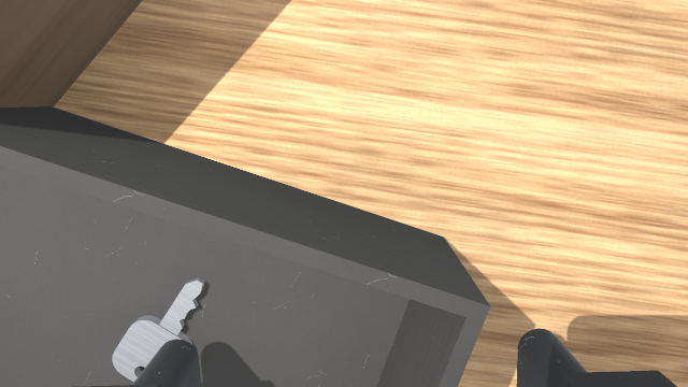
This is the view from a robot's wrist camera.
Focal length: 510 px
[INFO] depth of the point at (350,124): 14.6cm.
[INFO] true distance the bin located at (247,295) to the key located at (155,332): 2.9cm.
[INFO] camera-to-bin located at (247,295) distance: 15.3cm.
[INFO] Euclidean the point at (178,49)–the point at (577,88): 11.2cm.
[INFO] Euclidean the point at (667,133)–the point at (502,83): 4.9cm.
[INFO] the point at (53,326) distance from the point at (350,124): 10.9cm.
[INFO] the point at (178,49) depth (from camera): 14.3cm.
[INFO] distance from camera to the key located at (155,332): 15.2cm.
